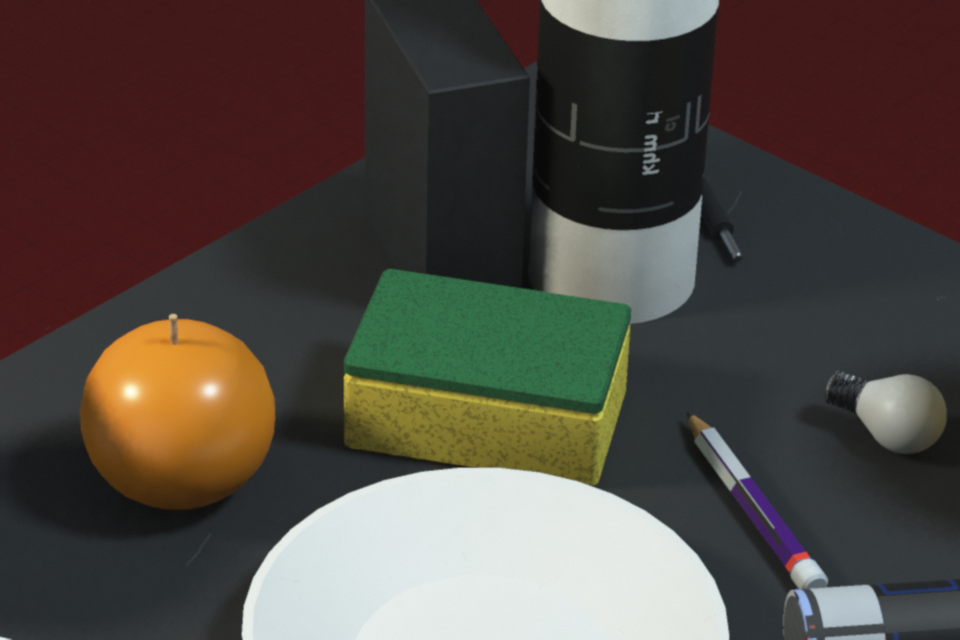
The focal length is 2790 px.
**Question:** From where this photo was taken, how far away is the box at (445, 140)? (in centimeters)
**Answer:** about 93.6 cm

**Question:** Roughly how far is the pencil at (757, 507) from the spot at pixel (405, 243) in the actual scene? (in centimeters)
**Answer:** about 17.3 cm

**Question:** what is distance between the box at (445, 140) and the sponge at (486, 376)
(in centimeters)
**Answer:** about 9.0 cm

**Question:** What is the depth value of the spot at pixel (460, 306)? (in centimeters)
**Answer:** about 92.4 cm

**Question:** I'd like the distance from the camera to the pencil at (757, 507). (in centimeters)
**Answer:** about 88.8 cm

